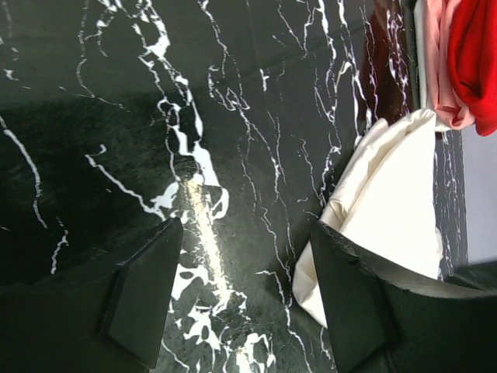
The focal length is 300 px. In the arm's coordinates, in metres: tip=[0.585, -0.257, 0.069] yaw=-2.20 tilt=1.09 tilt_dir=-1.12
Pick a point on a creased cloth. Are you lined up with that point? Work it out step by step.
Creased cloth: at (380, 207)
Spot straight below the gripper: (191, 221)
Offset right in the picture ≈ 0.189 m
Offset up in the picture ≈ 0.008 m
Picture right, in the arm's axes = (cos(yaw), sin(yaw)) = (cos(-2.20), sin(-2.20)) = (-0.589, -0.808)
Picture up, in the arm's axes = (-sin(yaw), cos(yaw)) = (0.808, -0.589)
Move = offset right * picture right + offset up * picture up = 0.189 * (-0.589, -0.808) + 0.008 * (0.808, -0.589) = (-0.105, -0.157) m
Target = tip + move = (0.585, -0.257) + (-0.105, -0.157) = (0.480, -0.414) m
Distance to move = sqrt((-0.105)^2 + (-0.157)^2) = 0.189 m
Lined up (within 0.02 m)? 0.189 >= 0.02, so no
